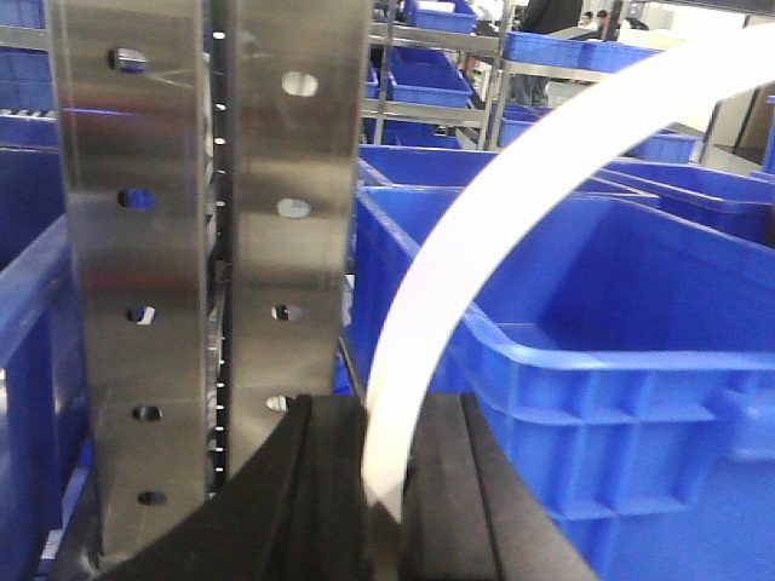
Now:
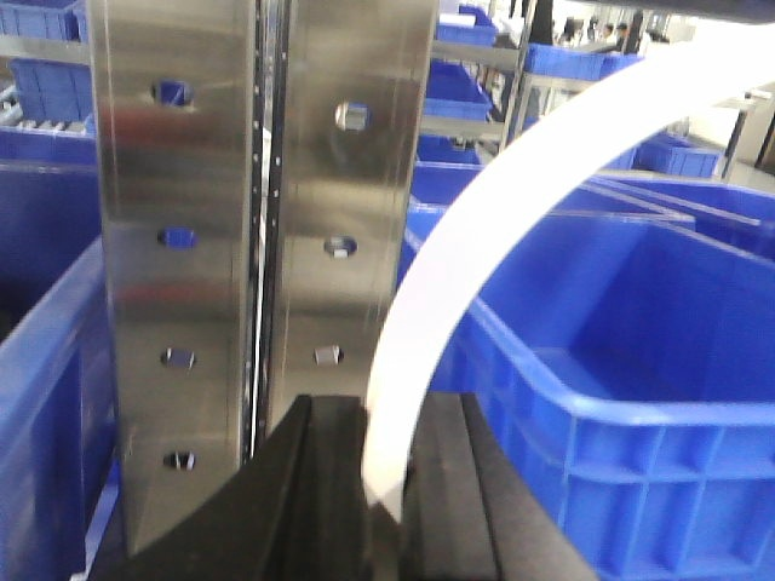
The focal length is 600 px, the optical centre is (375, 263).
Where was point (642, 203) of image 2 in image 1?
[610, 184]
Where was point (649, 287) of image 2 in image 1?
[614, 261]
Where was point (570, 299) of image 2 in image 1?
[539, 274]
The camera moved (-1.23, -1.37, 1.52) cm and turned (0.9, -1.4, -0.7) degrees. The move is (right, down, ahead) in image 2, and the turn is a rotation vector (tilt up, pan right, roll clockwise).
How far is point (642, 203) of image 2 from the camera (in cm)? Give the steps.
In image 1: (610, 184)
Lens distortion: small
Corrected for the turn = (610, 184) rotated by (-0.9, 1.4, 0.7) degrees = (628, 196)
Parallax in x = 628 - 642 = -14 px
Pixels from centre = 628 - 375 = 253 px
Depth = (focal length * move right - pixels from centre * move ahead) / parallax = (600 * (-1.23) - 253 * 1.52) / (-14) = (-738 - 384.56) / (-14) = -1122.56 / (-14) = 80.2 cm
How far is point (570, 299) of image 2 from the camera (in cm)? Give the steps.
In image 1: (539, 274)
Lens distortion: small
Corrected for the turn = (539, 274) rotated by (-0.9, 1.4, 0.7) degrees = (555, 286)
Parallax in x = 555 - 570 = -15 px
Pixels from centre = 555 - 375 = 180 px
Depth = (focal length * move right - pixels from centre * move ahead) / parallax = (600 * (-1.23) - 180 * 1.52) / (-15) = (-738 - 273.6) / (-15) = -1011.6 / (-15) = 67.4 cm
